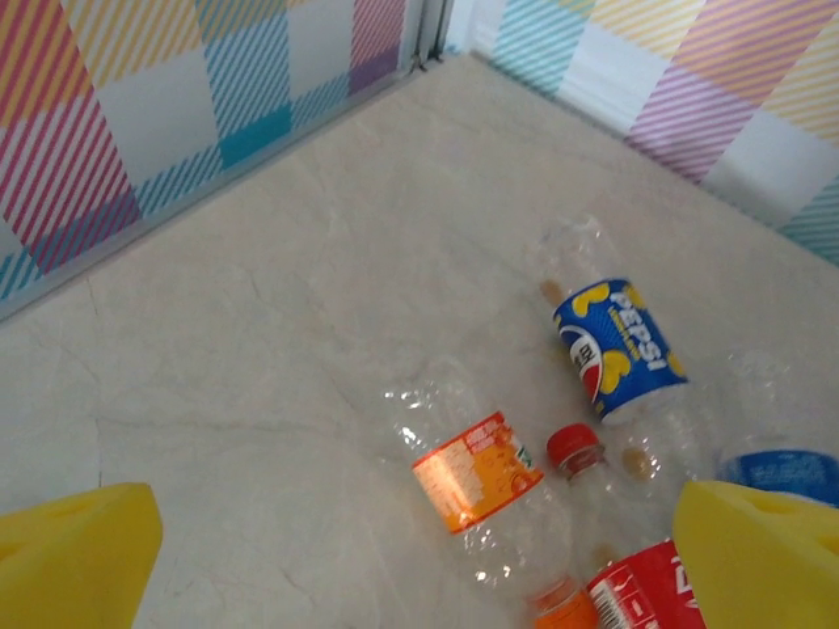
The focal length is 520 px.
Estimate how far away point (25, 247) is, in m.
0.359
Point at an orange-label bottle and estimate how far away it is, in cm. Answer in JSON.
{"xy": [479, 471], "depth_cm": 25.5}
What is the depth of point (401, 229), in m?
0.405
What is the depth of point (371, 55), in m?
0.555
